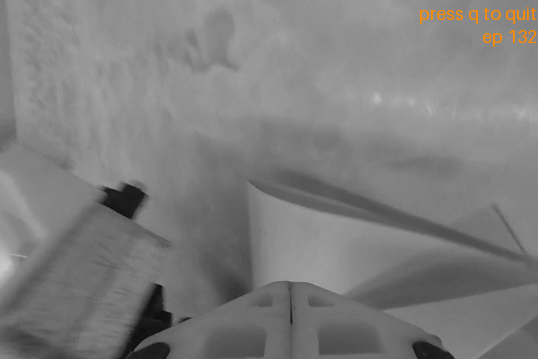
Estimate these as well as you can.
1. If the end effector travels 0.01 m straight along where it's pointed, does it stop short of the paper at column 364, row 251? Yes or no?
yes
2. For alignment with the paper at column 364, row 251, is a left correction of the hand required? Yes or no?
no
